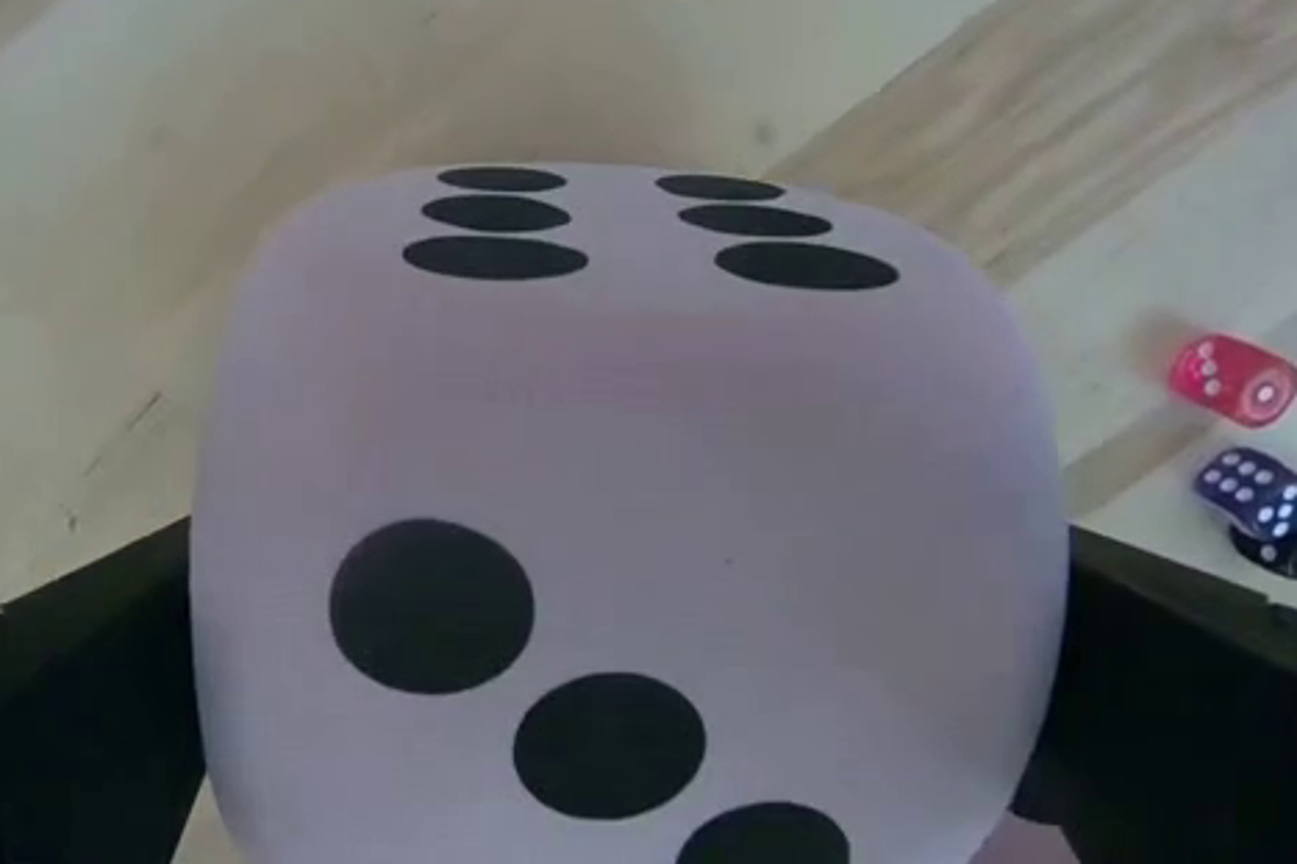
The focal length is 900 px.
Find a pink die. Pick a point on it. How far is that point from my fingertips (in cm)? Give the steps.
Where the fingertips would meet: at (614, 535), depth ≈ 11.0 cm
Pink die: at (626, 523), depth ≈ 6.8 cm
Ahead = object depth − fingertip depth = 6.8 − 11.0 = -4.2 cm
Right of the fingertips ≈ -0.3 cm
Down from the fingertips ≈ -0.8 cm
Straight-line distance = √(ahead² + right² + down²) = √((-4.2)² + (-0.3)² + (-0.8)²) = 4.3 cm
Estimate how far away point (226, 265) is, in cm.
14.4
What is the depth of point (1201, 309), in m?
0.172
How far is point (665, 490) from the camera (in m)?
0.067
